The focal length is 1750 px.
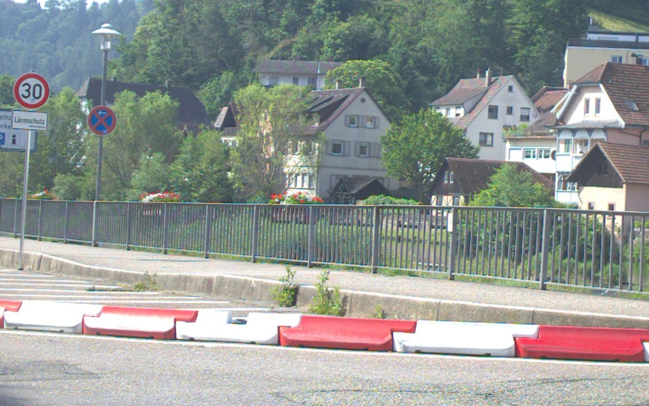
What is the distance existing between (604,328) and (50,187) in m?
25.5

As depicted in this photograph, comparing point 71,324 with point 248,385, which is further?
point 71,324

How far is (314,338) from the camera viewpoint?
14459mm

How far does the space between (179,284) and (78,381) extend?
11101mm

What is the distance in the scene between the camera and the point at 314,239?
2530 centimetres

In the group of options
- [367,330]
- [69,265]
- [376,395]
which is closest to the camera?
[376,395]

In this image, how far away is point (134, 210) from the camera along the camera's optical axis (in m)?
33.1

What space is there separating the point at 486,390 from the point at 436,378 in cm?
83

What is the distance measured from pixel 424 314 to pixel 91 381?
5.74 metres

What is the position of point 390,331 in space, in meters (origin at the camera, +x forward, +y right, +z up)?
(14.26, 0.54, -1.04)

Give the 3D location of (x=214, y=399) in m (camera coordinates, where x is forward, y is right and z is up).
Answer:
(10.84, -0.68, -1.20)

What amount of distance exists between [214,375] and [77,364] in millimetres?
1194

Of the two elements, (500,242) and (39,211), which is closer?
(500,242)

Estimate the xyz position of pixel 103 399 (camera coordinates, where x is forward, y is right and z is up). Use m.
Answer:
(10.78, -1.36, -1.20)

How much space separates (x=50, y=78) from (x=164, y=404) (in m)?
18.6

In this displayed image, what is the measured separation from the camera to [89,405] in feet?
34.2

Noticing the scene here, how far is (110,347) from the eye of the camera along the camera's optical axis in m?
14.3

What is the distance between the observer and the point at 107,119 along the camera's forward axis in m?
34.6

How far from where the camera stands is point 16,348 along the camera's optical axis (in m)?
14.0

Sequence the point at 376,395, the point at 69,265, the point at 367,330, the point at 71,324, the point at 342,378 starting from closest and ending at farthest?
the point at 376,395
the point at 342,378
the point at 367,330
the point at 71,324
the point at 69,265

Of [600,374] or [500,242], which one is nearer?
[600,374]

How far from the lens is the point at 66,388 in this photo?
1124 centimetres

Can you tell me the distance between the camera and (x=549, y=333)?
1389 cm
